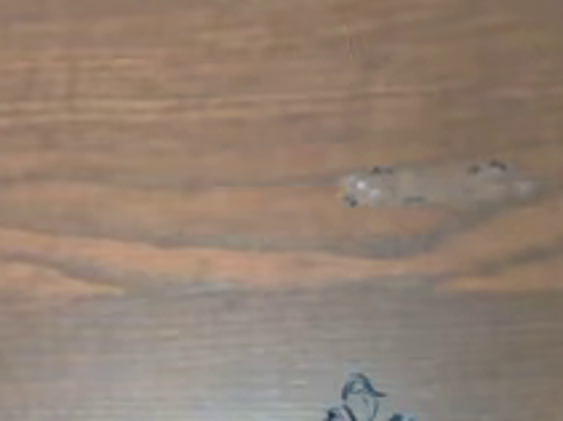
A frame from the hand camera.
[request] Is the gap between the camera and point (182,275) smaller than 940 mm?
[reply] yes
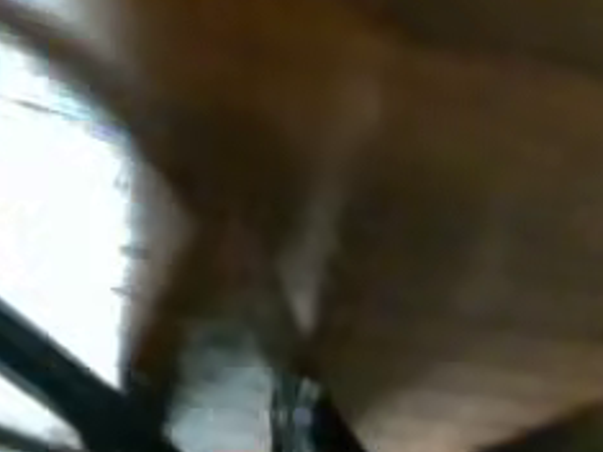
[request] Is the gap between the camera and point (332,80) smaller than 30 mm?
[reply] no
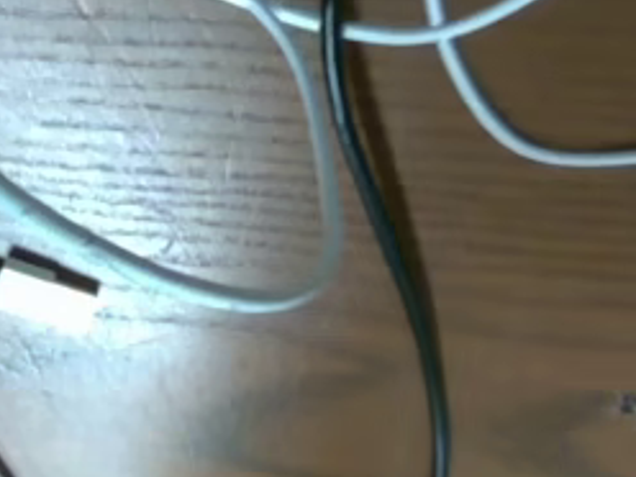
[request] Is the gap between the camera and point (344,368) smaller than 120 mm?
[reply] no
